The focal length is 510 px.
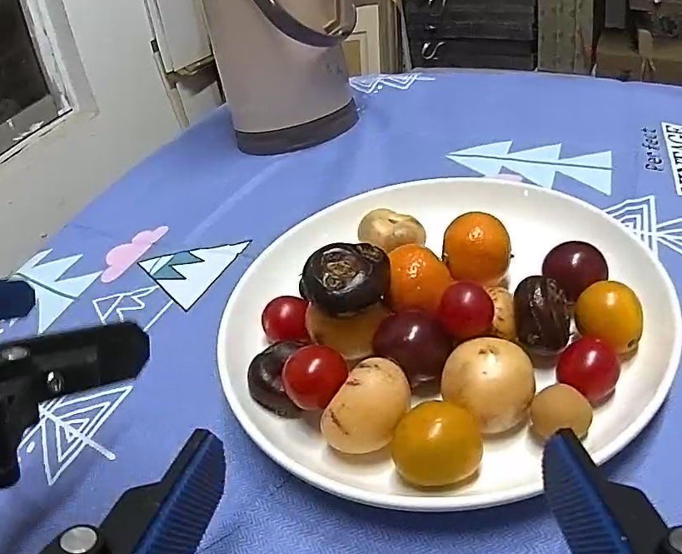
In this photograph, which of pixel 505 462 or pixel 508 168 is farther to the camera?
pixel 508 168

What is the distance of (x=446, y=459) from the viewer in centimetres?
19.3

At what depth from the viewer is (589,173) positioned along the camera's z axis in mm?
414

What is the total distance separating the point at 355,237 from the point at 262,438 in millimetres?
183

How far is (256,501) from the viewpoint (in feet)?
0.764

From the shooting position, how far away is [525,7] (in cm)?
122.0

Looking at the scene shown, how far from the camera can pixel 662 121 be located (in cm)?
47.9

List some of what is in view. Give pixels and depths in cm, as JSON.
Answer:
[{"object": "white plate", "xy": [637, 269], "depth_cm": 26.7}, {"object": "tall beige thermos", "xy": [282, 8], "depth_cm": 47.1}]

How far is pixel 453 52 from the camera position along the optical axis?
140.0 centimetres

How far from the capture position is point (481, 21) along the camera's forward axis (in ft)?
4.263

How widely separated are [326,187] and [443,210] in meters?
0.148

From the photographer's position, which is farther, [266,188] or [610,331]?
[266,188]

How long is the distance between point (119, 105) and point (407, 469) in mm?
1548

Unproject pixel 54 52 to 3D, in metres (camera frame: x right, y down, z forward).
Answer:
(-0.872, -0.681, 1.264)

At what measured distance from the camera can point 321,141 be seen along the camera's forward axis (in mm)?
583

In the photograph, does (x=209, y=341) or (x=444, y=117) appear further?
(x=444, y=117)

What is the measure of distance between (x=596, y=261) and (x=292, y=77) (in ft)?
1.320

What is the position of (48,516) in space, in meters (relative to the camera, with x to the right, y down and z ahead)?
(-0.175, 0.136, 0.241)
